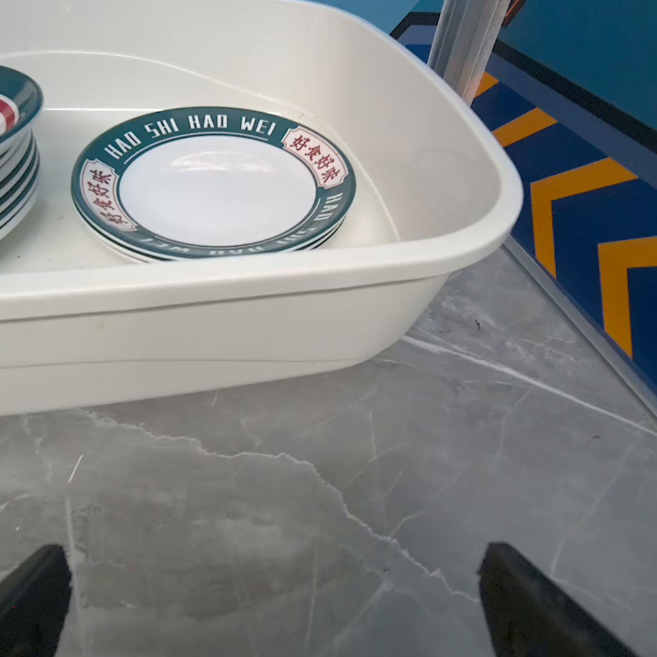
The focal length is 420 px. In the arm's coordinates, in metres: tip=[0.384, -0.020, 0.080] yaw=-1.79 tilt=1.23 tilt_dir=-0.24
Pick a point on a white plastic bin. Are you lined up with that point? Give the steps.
White plastic bin: at (59, 324)
Spot straight below the gripper: (256, 631)
Error right in the image ≈ -0.064 m
Error up in the image ≈ 0.061 m
Image right, in the arm's axes = (cos(yaw), sin(yaw)) = (cos(-1.79), sin(-1.79)) = (-0.217, -0.976)
Image up, in the arm's axes = (-sin(yaw), cos(yaw)) = (0.976, -0.217)
Move = error right · image right + error up · image up = -0.064 · (-0.217, -0.976) + 0.061 · (0.976, -0.217) = (0.073, 0.049) m
Goal = tip + move = (0.384, -0.020) + (0.073, 0.049) = (0.457, 0.029) m
Distance to move = √(0.073² + 0.049²) = 0.088 m
Lined up (within 0.02 m)? 0.088 ≥ 0.02, so no
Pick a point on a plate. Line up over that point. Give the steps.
Plate: at (197, 181)
Spot straight below the gripper: (256, 631)
Error right in the image ≈ -0.047 m
Error up in the image ≈ 0.248 m
Image right, in the arm's axes = (cos(yaw), sin(yaw)) = (cos(-1.79), sin(-1.79)) = (-0.217, -0.976)
Image up, in the arm's axes = (-sin(yaw), cos(yaw)) = (0.976, -0.217)
Move = error right · image right + error up · image up = -0.047 · (-0.217, -0.976) + 0.248 · (0.976, -0.217) = (0.252, -0.008) m
Goal = tip + move = (0.384, -0.020) + (0.252, -0.008) = (0.636, -0.028) m
Distance to move = √(0.252² + (-0.008)²) = 0.252 m
Lined up before the move (within 0.02 m)? 0.252 ≥ 0.02, so no
